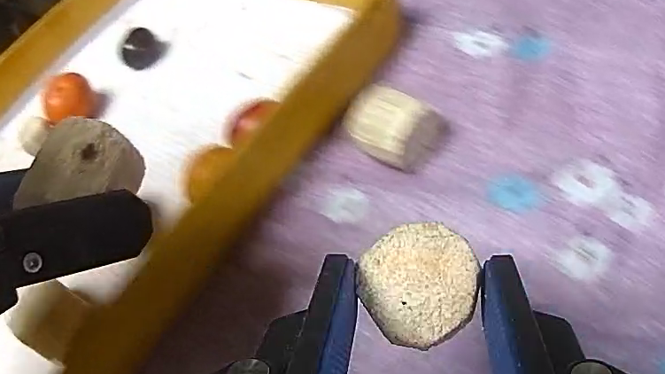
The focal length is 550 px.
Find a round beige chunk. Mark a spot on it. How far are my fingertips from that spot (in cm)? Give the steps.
Where the fingertips would meet: at (416, 279), depth ≈ 12.9 cm
Round beige chunk: at (418, 276), depth ≈ 11.6 cm
Forward = object depth - fingertip depth = 11.6 - 12.9 = -1.3 cm
Right of the fingertips ≈ 0.0 cm
Down from the fingertips ≈ -0.5 cm
Straight-line distance = √(forward² + right² + down²) = √((-1.3)² + 0.0² + (-0.5)²) = 1.4 cm
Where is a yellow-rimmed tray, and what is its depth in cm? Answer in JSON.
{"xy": [118, 336], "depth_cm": 17.0}
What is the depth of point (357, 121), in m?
0.232
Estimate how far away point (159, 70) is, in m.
0.313
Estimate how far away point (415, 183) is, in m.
0.230
